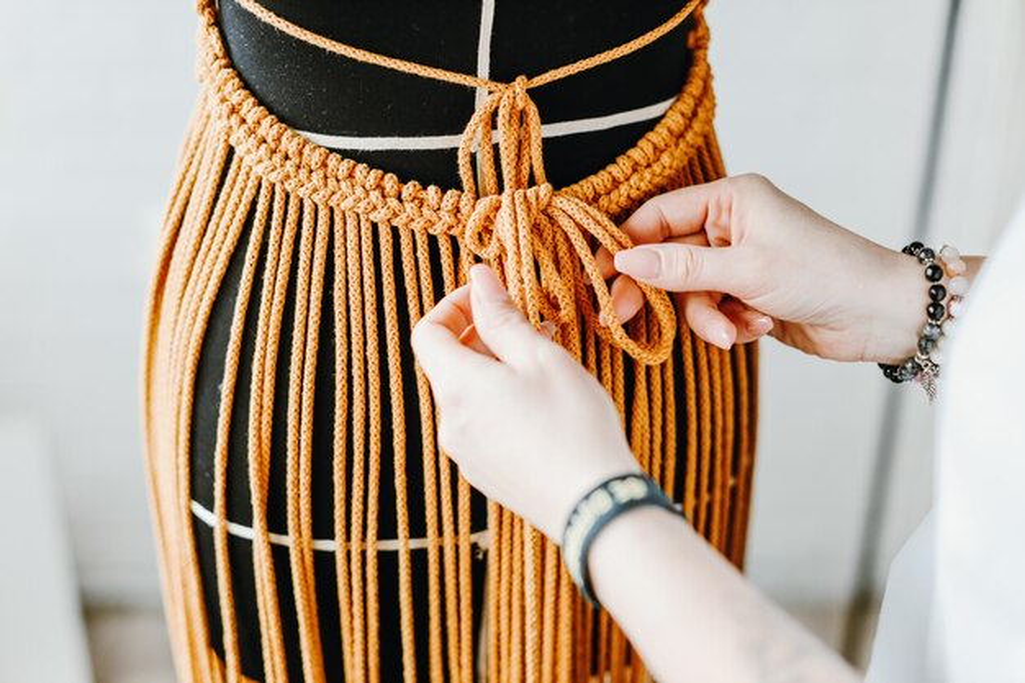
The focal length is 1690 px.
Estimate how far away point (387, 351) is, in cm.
79.8
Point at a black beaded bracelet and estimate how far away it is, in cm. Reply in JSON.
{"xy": [932, 315], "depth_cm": 85.6}
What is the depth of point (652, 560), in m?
0.66
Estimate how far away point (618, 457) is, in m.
0.69
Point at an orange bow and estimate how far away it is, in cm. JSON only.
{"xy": [547, 230], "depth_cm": 79.0}
